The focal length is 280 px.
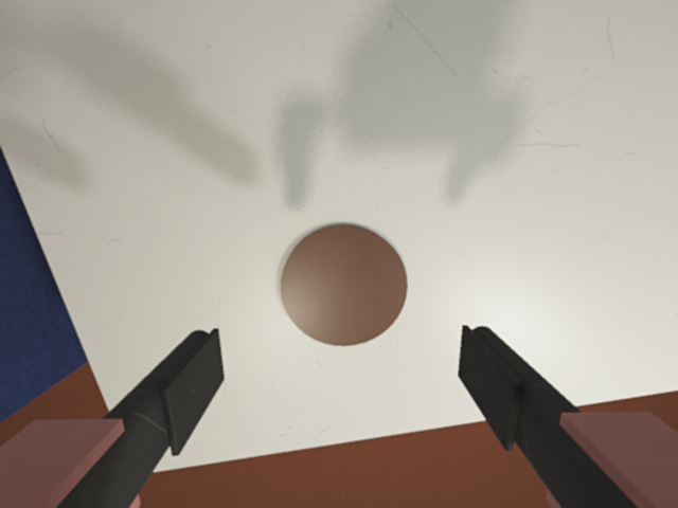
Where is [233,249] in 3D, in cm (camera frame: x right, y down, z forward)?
(-8.2, -0.4, 22.0)

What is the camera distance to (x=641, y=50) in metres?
0.20

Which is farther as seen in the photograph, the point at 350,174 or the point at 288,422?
the point at 288,422

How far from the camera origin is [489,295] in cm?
23.4

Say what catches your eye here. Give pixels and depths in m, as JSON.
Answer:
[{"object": "coaster", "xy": [343, 286], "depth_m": 0.225}]

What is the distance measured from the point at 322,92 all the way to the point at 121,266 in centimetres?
20.2

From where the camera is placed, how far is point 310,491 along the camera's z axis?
1.20 m

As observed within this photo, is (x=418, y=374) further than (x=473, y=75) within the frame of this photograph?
Yes

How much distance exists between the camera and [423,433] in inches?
45.19

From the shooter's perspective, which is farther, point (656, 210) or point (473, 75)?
point (656, 210)

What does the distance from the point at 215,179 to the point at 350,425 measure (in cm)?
24.1

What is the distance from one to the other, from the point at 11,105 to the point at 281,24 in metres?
0.19

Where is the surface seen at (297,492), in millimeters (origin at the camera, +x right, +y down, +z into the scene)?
(-178, 1014, 1200)

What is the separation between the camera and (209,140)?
7.96 inches

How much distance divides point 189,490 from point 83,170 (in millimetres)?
1504

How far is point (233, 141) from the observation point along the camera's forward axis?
7.98 inches

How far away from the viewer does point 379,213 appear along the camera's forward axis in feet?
0.71

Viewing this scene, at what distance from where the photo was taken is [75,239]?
216mm
